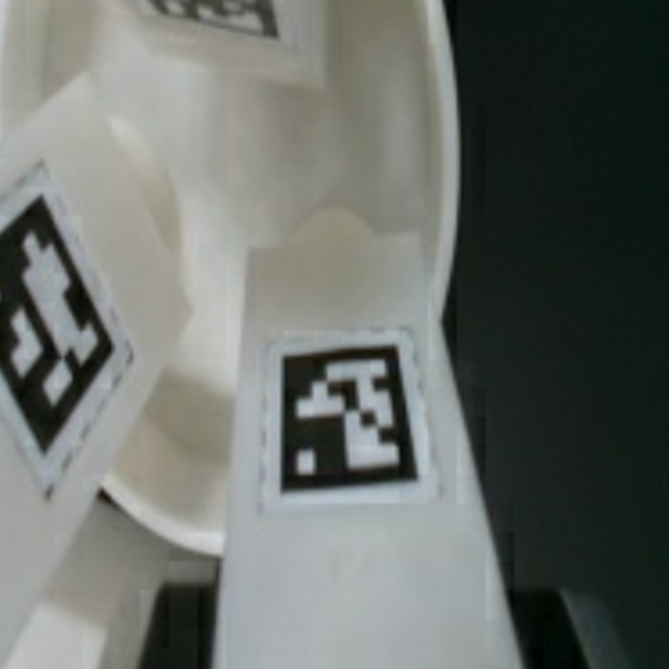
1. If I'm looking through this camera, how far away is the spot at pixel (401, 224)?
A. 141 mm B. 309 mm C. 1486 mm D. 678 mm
A. 141 mm
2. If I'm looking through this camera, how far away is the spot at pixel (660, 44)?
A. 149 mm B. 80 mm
A. 149 mm
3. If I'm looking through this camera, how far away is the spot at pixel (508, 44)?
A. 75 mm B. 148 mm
B. 148 mm
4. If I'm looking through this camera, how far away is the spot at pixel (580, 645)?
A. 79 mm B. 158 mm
A. 79 mm
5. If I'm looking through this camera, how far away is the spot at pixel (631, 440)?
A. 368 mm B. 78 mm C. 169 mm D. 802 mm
C. 169 mm
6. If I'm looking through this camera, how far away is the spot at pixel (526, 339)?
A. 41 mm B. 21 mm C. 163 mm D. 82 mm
C. 163 mm
